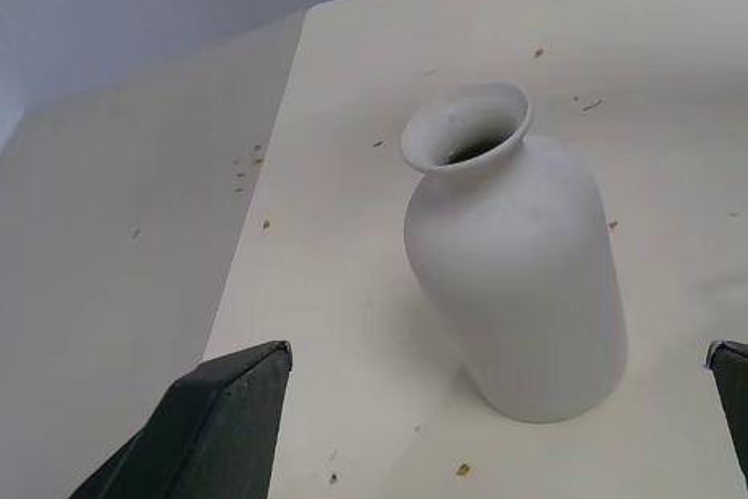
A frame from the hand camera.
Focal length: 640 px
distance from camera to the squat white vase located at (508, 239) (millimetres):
215
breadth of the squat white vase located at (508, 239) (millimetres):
76
